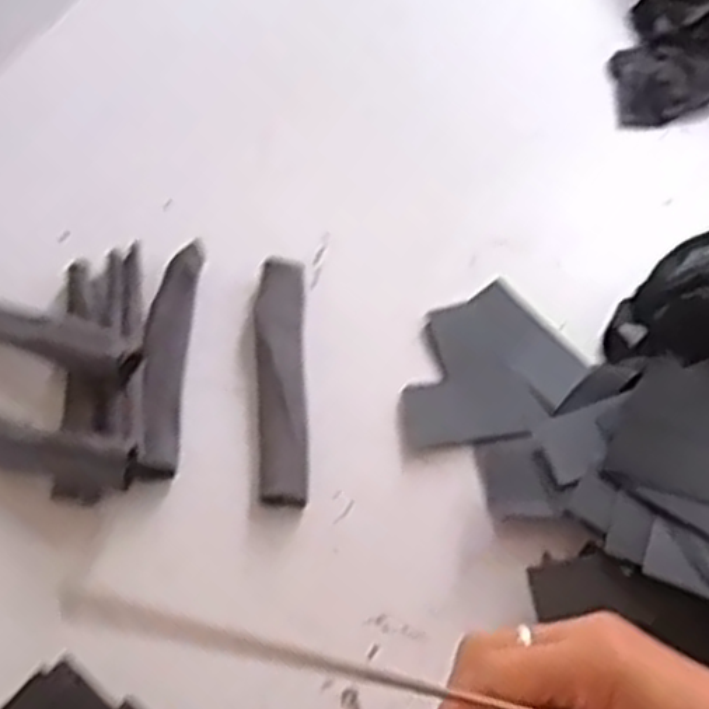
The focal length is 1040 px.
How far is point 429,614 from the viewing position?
68.3cm

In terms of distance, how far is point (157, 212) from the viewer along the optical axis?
84.2 centimetres

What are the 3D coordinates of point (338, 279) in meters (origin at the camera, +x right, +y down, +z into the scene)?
(-0.013, -0.058, 0.805)

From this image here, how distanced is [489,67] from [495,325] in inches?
10.34

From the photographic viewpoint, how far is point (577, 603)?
0.651 metres

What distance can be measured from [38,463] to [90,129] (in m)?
0.343

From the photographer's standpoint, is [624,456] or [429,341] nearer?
[624,456]

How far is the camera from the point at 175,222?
2.749ft

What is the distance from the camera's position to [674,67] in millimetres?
886

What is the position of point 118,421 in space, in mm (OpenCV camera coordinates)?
(-162, 46, 709)

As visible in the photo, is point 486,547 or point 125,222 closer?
point 486,547

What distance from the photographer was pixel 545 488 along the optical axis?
67.9cm

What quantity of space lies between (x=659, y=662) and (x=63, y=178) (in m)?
0.680

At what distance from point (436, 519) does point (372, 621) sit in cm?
8.1

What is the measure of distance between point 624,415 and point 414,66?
1.254 ft

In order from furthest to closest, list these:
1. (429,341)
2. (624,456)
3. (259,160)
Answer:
(259,160) → (429,341) → (624,456)

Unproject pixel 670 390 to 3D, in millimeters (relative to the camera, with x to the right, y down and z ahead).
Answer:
(214, 24, 712)

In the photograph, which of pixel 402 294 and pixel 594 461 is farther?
pixel 402 294

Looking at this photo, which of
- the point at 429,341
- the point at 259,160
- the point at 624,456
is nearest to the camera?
the point at 624,456

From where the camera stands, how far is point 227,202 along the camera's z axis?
84.9 cm

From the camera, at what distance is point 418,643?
0.677 metres

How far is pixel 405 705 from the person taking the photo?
65.3 cm

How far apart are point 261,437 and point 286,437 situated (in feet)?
0.059
